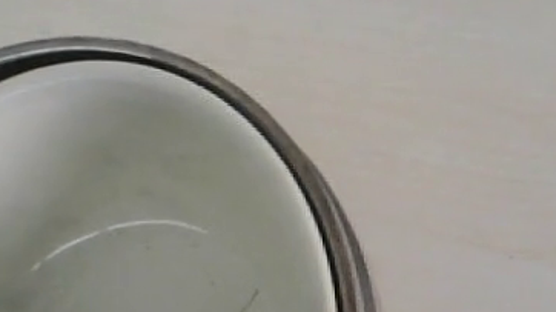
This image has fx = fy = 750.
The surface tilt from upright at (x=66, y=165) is 25°.
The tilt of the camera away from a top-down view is 27°.
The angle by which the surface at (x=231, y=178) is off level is 62°.
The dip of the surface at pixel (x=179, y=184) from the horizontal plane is 63°.
